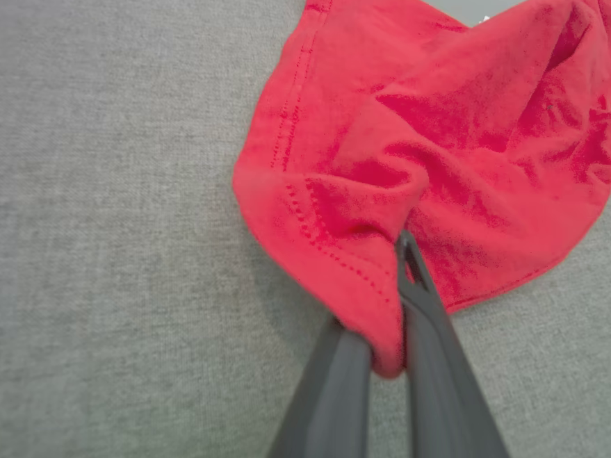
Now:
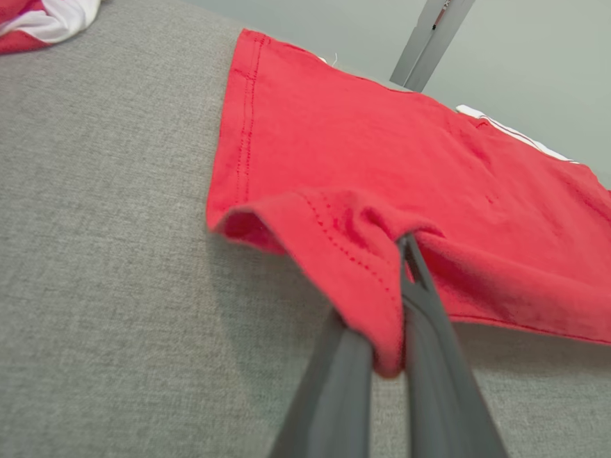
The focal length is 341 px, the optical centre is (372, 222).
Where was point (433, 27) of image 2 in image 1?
out of view
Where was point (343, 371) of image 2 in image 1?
on the gripper
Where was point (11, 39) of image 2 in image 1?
out of view
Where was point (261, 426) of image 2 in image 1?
[55, 385]
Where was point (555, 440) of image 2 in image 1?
[499, 324]
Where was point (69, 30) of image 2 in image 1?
out of view
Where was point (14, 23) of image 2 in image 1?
out of view
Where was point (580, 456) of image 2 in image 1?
[536, 336]
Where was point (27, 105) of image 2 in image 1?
out of view
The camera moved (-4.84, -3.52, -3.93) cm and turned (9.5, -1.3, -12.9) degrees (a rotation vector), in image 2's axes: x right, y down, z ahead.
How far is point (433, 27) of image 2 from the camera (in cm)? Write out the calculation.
Match in image 1: out of view, so can't triangulate
Depth by eye ≈ 63.1 cm
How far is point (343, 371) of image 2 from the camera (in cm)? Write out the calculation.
Match in image 1: it moves with the camera, so can't triangulate
Depth by eye ≈ 6.1 cm
